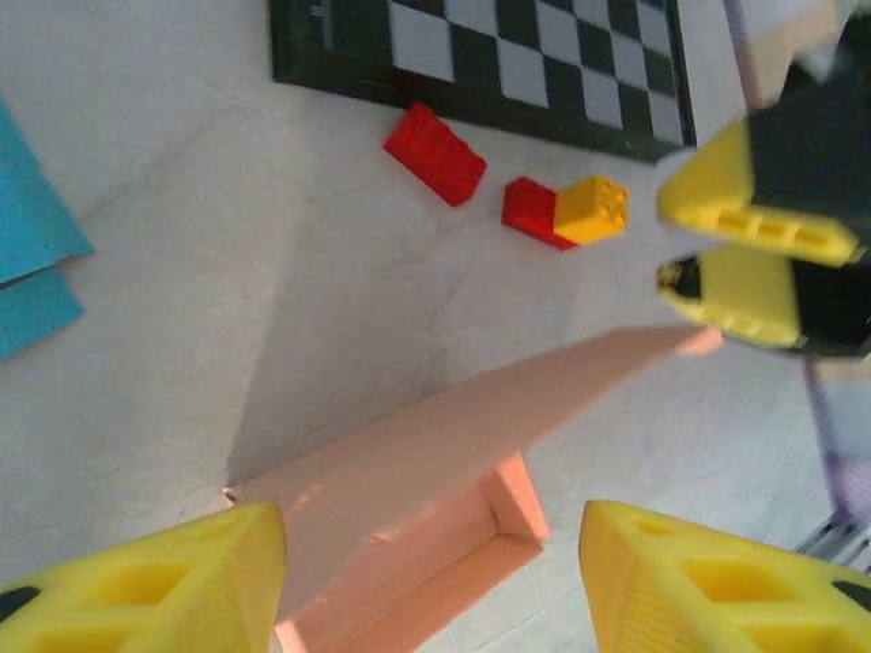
tool tip to the block at [422, 142], distance please
(Unit: centimeters) Reply in plain English.
Answer:
Estimated at 27.9 centimetres.
In the image seen by the wrist camera, must the arm shift upward or downward to aim at the chessboard at [588, 74]? Reply in plain English.
Answer:
Shift up, then it points at the chessboard at [588, 74].
How far away does the chessboard at [588, 74] sit from the point where this was shot in centimeters? Reply in plain English.
Answer:
Close to 39.4 centimetres.
fingertips—the yellow brick at [591, 207] distance in centimeters? Reply in plain English.
Answer:
Roughly 30.5 centimetres.
Horizontal alignment with the chessboard at [588, 74] requires moving which way, left or right? Reply in plain English.
Answer:
It's right for the chessboard at [588, 74].
